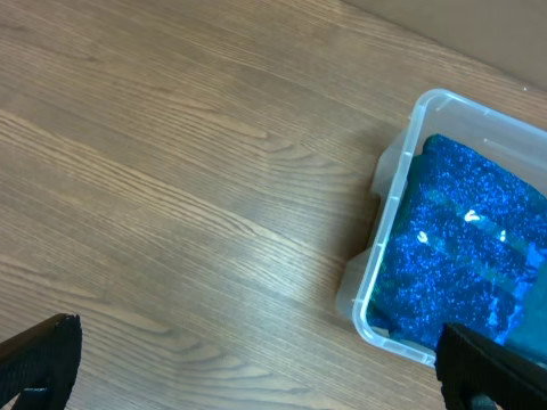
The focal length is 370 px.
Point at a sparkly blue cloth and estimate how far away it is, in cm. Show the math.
Position in the image: (474, 239)
Edge pixels: (392, 229), (537, 273)
Size in pixels = √((537 − 392)² + (273 − 229)²) = 152 px
Physical size ≈ 15.7 cm
Depth = focal length × physical size ÷ size in pixels = 370 × 15.7 ÷ 152 = 38.2 cm
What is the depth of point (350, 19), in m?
0.565
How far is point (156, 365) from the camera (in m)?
0.435
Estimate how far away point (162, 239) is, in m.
0.466
